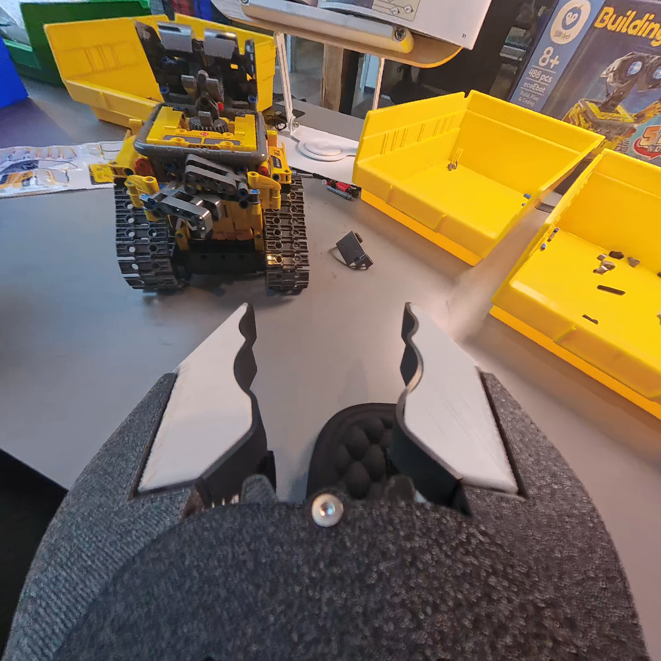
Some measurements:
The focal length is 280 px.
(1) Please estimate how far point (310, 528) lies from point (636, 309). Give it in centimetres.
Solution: Around 45.3 cm, point to point.
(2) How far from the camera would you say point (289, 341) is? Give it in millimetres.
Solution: About 243 mm.
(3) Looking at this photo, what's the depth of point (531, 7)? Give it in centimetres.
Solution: That's 118.6 cm.
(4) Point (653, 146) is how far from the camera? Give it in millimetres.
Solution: I'd say 397 mm.
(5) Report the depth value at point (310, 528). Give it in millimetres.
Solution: Around 49 mm.
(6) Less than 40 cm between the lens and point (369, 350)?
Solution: Yes.
